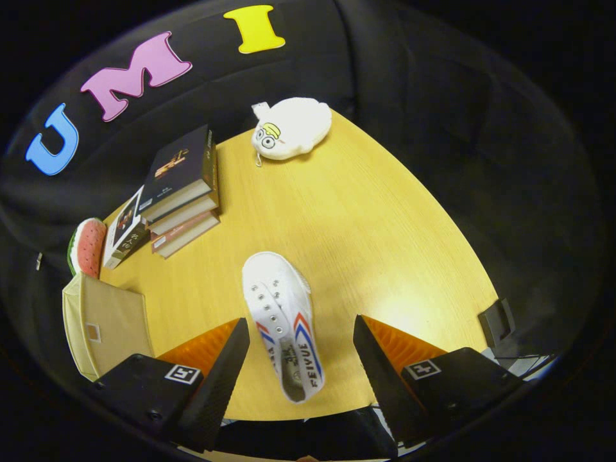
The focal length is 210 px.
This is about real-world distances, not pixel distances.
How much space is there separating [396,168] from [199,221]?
0.41m

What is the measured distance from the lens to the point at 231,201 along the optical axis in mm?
432

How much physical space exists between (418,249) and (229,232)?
0.33m

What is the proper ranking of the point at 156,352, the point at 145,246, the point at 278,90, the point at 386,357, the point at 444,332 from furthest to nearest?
the point at 278,90 → the point at 145,246 → the point at 156,352 → the point at 444,332 → the point at 386,357

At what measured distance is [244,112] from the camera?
0.62 metres

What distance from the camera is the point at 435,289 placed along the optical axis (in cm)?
24.6

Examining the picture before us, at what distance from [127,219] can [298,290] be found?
0.52 metres

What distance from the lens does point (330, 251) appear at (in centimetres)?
31.6

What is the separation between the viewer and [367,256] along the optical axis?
0.30 meters

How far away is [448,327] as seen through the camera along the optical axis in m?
0.21

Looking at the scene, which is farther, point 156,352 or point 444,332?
point 156,352

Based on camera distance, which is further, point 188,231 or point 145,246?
point 145,246

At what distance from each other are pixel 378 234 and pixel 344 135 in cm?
31.1

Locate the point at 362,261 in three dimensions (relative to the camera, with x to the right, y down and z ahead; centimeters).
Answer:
(7.9, 5.0, 29.6)

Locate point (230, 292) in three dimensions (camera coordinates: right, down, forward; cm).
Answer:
(-12.8, 11.5, 31.6)

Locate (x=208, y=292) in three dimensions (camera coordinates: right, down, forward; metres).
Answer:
(-0.174, 0.123, 0.324)

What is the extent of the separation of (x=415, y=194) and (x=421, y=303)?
21.1cm

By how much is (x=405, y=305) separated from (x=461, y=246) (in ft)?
0.46

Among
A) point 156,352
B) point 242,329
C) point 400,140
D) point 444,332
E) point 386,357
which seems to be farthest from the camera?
point 400,140

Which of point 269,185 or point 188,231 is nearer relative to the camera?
point 188,231

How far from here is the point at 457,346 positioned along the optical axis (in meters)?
0.19

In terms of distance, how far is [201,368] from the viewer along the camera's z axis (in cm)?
6.9

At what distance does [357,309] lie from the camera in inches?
10.23
